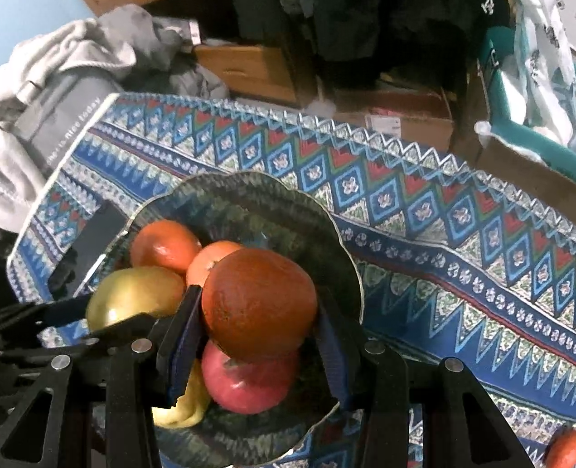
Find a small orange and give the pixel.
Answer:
[565, 449]

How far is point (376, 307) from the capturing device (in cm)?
19.5

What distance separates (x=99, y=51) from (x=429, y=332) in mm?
640

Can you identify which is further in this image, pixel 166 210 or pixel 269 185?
pixel 166 210

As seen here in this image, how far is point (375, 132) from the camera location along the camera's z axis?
0.25 m

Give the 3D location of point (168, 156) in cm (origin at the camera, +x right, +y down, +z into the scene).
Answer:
(-14.7, -9.6, 31.5)

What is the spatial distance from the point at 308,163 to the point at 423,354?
7.60 inches

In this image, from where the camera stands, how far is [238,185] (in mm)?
276

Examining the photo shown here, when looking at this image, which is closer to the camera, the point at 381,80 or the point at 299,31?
the point at 299,31

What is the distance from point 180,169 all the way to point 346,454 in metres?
0.33

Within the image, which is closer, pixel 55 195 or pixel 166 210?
pixel 166 210

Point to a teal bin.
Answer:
(541,130)

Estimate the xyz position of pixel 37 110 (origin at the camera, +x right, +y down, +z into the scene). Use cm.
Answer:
(-43.3, -21.7, 30.4)

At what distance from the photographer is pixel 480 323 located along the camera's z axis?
167 millimetres

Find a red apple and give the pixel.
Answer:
(249, 383)

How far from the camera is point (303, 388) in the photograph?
0.614 feet

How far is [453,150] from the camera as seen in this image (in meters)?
0.48

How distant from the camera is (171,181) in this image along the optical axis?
308mm

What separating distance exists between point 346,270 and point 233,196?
0.15m

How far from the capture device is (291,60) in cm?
61.3
